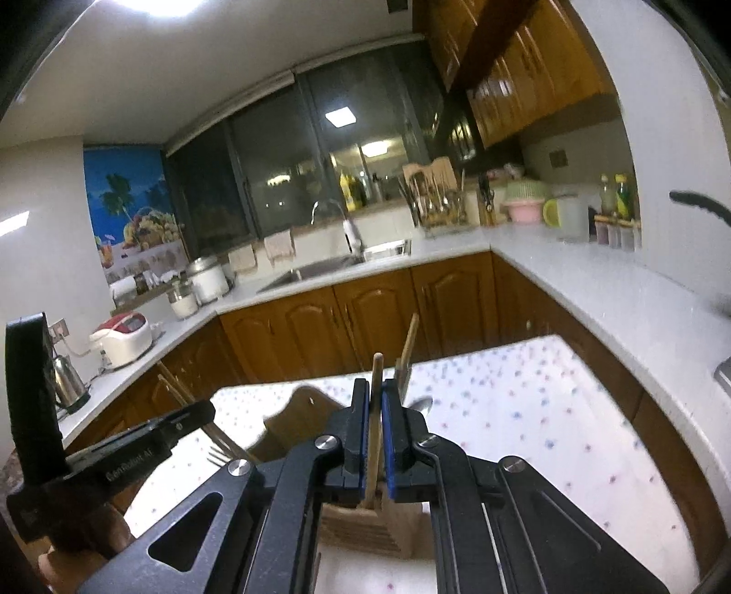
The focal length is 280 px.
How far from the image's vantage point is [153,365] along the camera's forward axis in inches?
35.23

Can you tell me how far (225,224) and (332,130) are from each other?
1063mm

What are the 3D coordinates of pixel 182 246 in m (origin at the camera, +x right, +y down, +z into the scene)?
(-1.543, -0.551, 1.865)

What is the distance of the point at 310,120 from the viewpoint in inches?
60.21

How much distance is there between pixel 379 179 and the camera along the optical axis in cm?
157.1

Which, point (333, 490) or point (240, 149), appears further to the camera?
point (240, 149)

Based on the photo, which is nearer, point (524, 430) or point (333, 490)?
point (333, 490)

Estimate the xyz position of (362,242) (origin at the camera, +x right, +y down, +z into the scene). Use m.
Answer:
(-0.056, -0.416, 1.598)

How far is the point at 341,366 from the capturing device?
1389 millimetres

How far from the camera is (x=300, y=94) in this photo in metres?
1.449

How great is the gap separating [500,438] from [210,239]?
230.5 centimetres

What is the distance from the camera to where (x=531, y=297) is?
710 mm

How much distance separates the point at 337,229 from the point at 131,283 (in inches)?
53.91

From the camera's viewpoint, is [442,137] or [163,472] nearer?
[163,472]

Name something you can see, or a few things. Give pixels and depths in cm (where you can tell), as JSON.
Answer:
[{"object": "light wooden chopstick", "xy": [375, 411]}, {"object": "cloth", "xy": [525, 411], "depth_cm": 32.6}, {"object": "holder", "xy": [365, 525], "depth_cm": 17.0}, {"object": "fork", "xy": [214, 452]}]

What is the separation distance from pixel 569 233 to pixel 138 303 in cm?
215.4

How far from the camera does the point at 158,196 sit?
5.272ft

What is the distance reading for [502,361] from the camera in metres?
0.446
